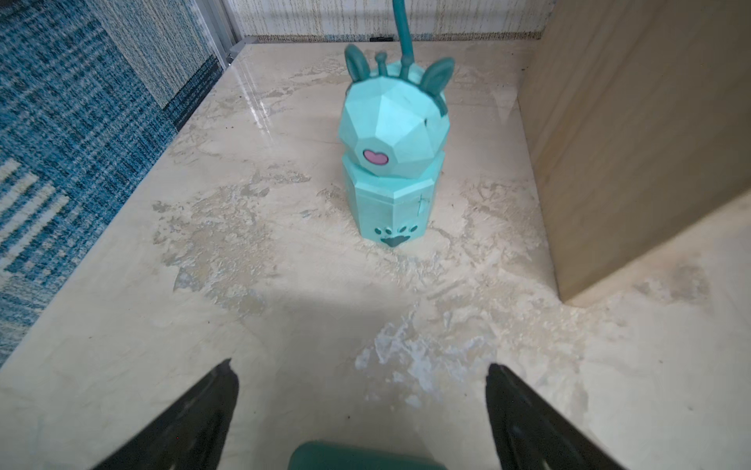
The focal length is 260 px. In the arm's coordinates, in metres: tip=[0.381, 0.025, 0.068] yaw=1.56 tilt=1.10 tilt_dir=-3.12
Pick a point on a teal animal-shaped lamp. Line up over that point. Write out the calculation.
Teal animal-shaped lamp: pixel (392, 163)
Spot straight below the gripper: (370, 393)
Gap right in the image ≈ 0.016 m
Gap up in the image ≈ 0.085 m
Image right, in the arm's axes = (cos(yaw), sin(yaw)) = (cos(1.56), sin(1.56)) = (0.011, 1.000)
Image up, in the arm's axes = (-sin(yaw), cos(yaw)) = (-1.000, 0.011)
Move = gap right · image right + gap up · image up = 0.016 · (0.011, 1.000) + 0.085 · (-1.000, 0.011) = (-0.085, 0.017) m
Target = tip + move = (0.381, 0.025) + (-0.085, 0.017) = (0.296, 0.042) m
Length of the move = √((-0.085)² + 0.017²) = 0.087 m
Lined up to begin with (within 0.02 m)? 0.087 ≥ 0.02, so no
